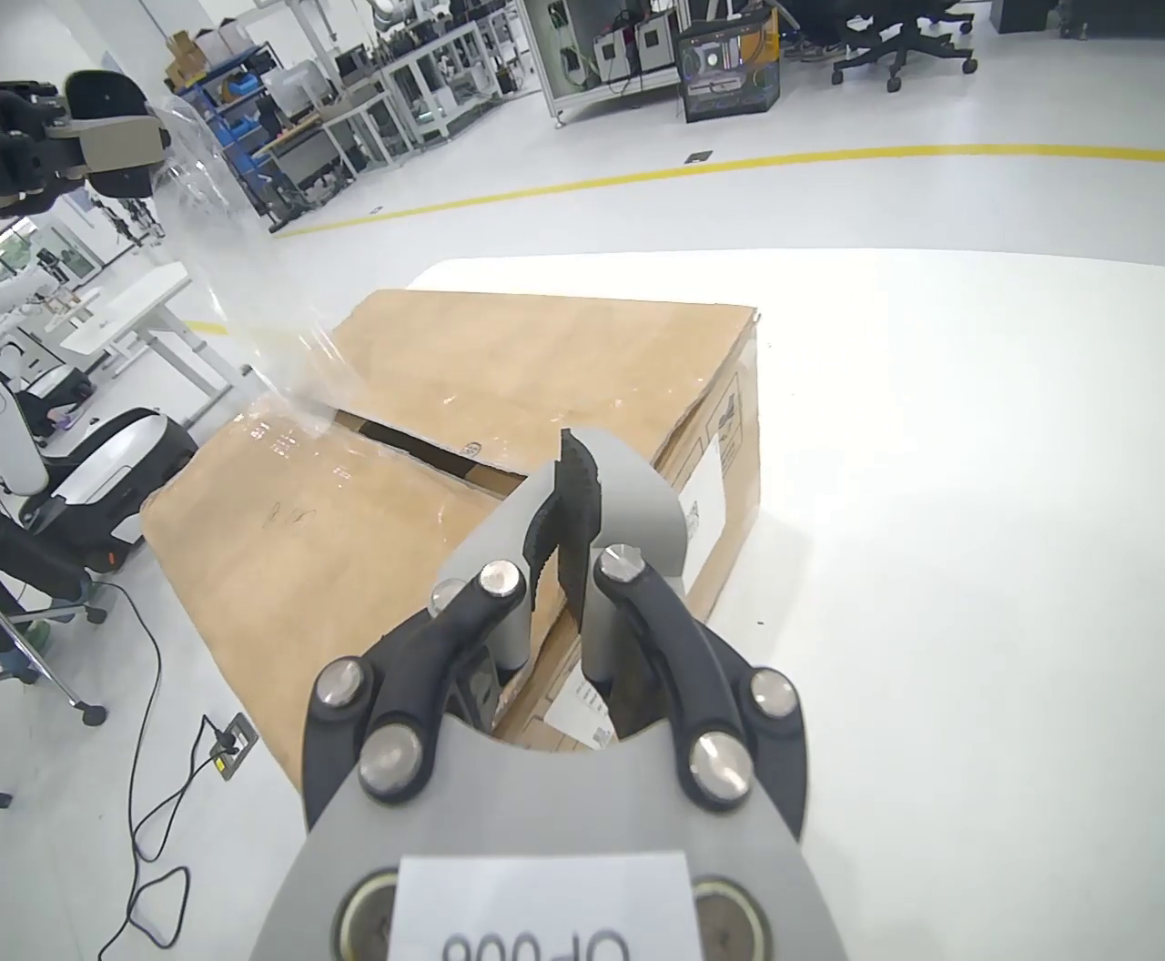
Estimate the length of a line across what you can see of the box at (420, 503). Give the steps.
Actual size ≈ 29.0 cm
Edge pixels: (182, 602), (755, 365)
Apparent size = √((755 - 182)² + (602 - 365)²) = 620 px
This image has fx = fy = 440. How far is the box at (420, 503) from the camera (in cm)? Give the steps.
Depth = focal length × actual size / apparent size = 440 × 29.0 / 620 = 20.6 cm
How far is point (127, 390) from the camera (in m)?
2.927
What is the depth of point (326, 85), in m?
3.915
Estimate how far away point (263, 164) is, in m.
4.127
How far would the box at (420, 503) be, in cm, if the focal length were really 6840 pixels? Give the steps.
Depth = focal length × actual size / apparent size = 6840 × 29.0 / 620 = 319.9 cm
